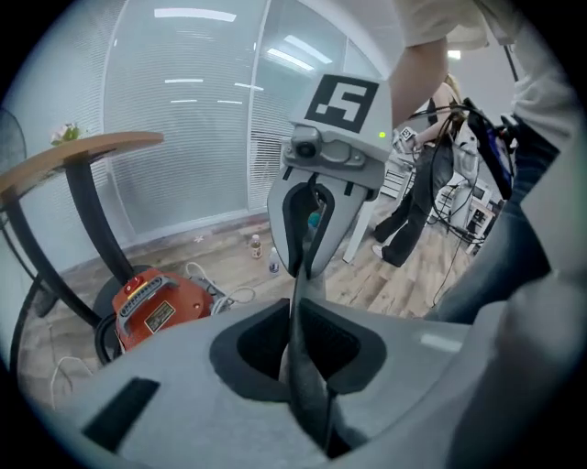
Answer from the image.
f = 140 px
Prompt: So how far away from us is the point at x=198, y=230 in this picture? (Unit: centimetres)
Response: It's 108.2 cm away.

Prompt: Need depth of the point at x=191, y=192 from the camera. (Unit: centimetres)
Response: Close to 95.4 cm.

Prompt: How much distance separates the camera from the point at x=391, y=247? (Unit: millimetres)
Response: Maybe 999 mm.

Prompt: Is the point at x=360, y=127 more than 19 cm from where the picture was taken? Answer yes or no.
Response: no

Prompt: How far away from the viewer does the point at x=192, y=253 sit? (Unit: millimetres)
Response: It's 863 mm away.

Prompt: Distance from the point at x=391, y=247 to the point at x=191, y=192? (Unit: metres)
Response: I get 1.691 m.

